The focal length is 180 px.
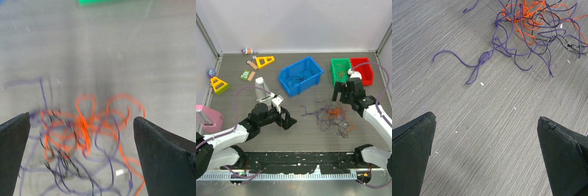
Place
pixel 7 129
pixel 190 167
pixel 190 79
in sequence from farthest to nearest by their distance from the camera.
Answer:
pixel 190 79
pixel 7 129
pixel 190 167

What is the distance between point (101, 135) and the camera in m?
0.269

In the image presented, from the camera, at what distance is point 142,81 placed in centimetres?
26.1

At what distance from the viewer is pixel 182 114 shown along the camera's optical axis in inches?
10.30

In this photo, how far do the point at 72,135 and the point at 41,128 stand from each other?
0.050 m

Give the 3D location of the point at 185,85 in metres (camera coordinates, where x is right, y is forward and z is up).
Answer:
(0.121, 0.259, 0.018)

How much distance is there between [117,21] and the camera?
0.846ft

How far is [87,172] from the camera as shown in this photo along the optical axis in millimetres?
274

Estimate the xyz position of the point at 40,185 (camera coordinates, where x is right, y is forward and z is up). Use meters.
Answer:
(-0.092, 0.279, -0.139)

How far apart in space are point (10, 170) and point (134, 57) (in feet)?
0.691

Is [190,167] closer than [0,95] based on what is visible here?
Yes

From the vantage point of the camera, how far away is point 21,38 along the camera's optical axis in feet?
0.874

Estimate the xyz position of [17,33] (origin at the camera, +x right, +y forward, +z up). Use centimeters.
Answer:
(-12.2, 26.6, 9.9)

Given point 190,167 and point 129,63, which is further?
point 129,63

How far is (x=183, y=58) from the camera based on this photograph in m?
0.257

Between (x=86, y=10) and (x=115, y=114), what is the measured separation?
0.513 feet

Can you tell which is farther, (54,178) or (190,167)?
(54,178)

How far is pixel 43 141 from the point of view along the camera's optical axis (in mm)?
274

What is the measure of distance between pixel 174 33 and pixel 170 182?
0.727 feet

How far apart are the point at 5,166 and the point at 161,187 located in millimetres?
88

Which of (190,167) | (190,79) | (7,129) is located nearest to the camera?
(190,167)

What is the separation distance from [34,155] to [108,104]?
14.1cm

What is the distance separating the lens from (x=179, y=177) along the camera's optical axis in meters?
0.081
